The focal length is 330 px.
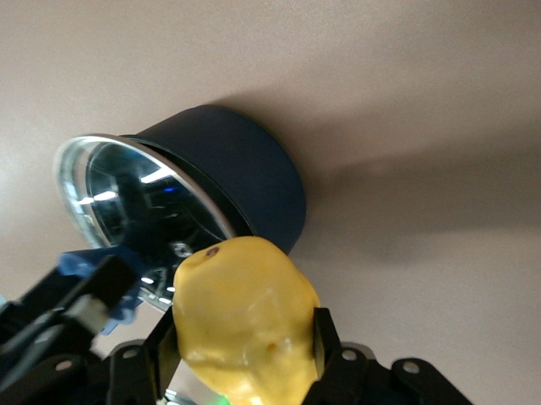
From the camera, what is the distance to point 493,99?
0.595 ft

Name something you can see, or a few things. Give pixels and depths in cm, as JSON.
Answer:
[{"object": "pot", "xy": [232, 172], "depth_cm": 21.6}, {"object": "potato", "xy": [245, 325], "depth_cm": 12.6}]

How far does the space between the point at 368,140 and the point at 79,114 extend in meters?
0.315

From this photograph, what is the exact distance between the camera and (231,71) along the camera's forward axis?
0.810 feet

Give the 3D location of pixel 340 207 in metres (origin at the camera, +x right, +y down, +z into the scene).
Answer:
(0.055, 0.003, 0.268)

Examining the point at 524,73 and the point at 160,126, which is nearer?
the point at 524,73

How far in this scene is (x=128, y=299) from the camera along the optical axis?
24.5 centimetres

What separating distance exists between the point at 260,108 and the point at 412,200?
0.435 ft

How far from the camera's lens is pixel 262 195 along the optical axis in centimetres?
22.6

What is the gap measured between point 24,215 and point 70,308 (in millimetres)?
509

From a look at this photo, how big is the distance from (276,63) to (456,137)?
0.127m

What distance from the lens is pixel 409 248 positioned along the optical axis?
0.258 metres

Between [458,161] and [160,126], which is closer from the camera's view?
[458,161]

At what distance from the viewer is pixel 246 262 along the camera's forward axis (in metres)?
0.139

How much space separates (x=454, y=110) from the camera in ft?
0.633

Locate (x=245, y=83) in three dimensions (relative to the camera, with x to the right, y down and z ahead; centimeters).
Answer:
(-2.0, -9.1, 24.6)

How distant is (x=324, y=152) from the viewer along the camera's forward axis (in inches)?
9.74
